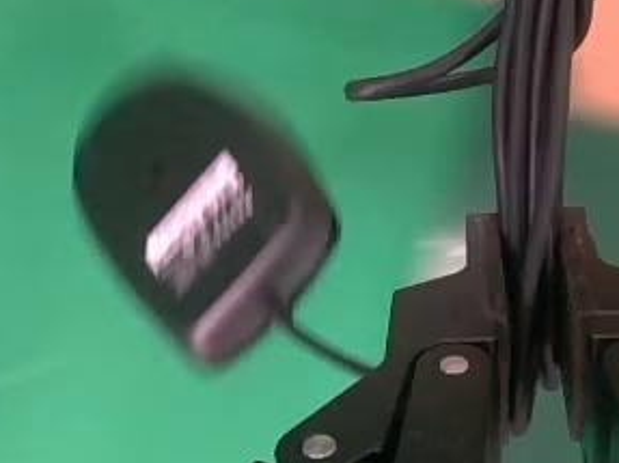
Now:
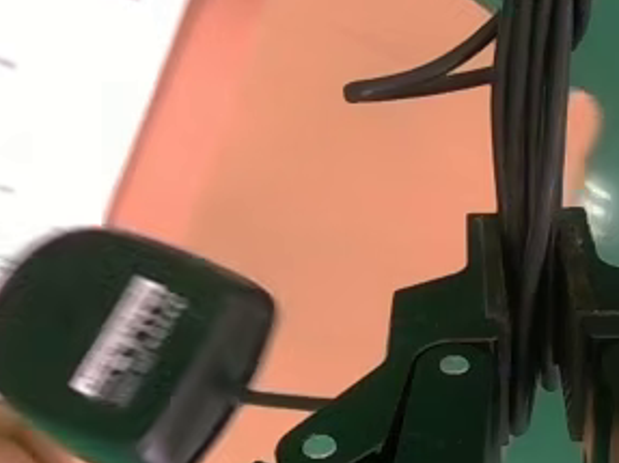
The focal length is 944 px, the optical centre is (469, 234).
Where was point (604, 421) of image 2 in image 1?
on the gripper
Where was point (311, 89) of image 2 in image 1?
out of view
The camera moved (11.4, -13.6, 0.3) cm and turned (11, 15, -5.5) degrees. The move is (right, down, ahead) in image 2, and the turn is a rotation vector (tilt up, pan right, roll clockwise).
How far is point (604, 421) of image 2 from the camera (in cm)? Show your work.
Match in image 1: it moves with the camera, so can't triangulate
Depth by eye ≈ 11.2 cm
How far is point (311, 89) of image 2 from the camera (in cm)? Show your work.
Match in image 1: out of view, so can't triangulate
Depth by eye ≈ 42.9 cm
